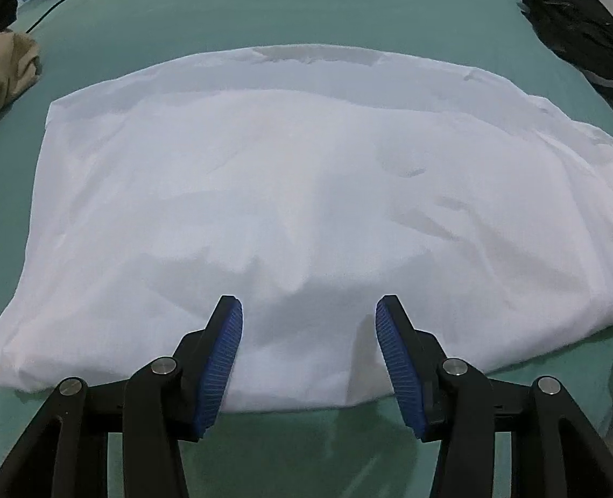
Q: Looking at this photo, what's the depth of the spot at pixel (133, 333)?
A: 4.7 inches
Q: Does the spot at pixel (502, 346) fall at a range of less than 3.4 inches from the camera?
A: nope
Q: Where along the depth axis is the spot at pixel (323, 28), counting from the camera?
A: 11.1 inches
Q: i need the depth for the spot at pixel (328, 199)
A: 5.6 inches
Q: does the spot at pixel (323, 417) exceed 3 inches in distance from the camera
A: yep
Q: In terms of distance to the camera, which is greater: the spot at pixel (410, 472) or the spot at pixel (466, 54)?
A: the spot at pixel (466, 54)
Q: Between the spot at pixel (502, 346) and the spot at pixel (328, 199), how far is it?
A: 4.1 inches
